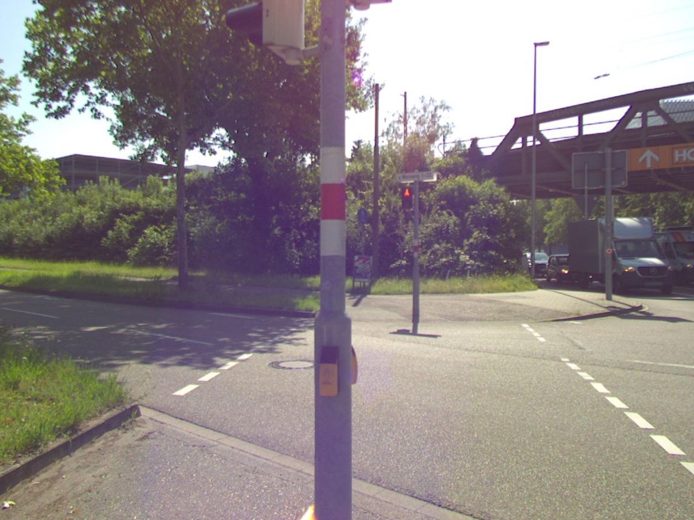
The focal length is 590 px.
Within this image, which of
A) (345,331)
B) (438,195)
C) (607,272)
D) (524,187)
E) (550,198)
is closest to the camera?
(345,331)

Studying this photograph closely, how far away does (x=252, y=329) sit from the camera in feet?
42.3

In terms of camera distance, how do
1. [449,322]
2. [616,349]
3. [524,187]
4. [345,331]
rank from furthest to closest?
1. [524,187]
2. [449,322]
3. [345,331]
4. [616,349]

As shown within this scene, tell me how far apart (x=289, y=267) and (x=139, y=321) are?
51.2ft

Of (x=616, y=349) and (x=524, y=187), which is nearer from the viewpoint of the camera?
(x=616, y=349)

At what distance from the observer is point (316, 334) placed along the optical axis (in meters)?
12.4

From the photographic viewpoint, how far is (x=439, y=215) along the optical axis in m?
28.9

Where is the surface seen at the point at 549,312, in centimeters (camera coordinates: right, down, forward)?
(549, 137, 1628)

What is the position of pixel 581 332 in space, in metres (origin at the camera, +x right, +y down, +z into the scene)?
(5.28, 1.57, 13.52)

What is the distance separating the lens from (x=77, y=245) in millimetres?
44687

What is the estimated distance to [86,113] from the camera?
1976cm

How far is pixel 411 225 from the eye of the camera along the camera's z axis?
28114 mm

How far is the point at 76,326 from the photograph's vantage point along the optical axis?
1268 cm

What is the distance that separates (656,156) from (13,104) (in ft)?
104

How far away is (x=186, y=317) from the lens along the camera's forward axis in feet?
50.3

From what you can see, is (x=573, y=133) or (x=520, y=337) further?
(x=573, y=133)

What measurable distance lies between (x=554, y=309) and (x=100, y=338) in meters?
12.3

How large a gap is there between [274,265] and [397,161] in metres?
9.82

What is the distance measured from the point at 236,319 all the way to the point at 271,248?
52.2ft

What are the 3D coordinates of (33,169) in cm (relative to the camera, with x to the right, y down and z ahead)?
(-1725, -483, 3156)

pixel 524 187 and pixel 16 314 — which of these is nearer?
pixel 16 314

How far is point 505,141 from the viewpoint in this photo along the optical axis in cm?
3210

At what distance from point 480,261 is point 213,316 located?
46.1ft
